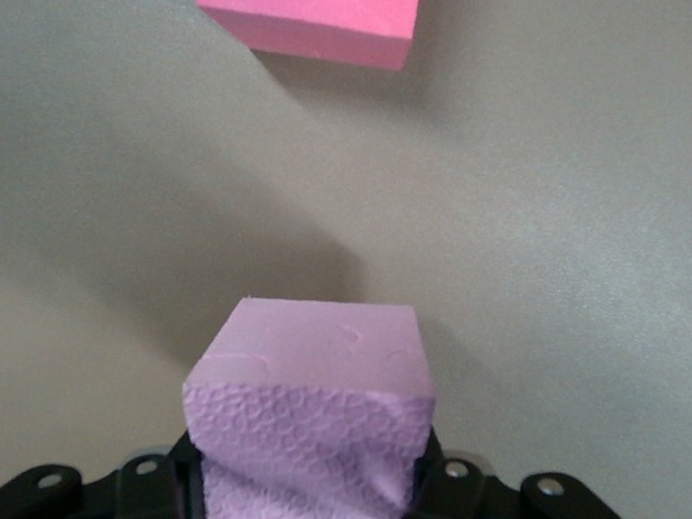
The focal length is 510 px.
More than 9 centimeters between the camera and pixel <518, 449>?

yes

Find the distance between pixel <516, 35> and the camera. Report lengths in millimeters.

187 millimeters

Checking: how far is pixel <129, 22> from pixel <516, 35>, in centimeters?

15 centimeters

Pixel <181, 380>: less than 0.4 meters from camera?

yes

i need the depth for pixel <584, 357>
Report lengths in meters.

0.21 meters

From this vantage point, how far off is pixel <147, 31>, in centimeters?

19 centimeters

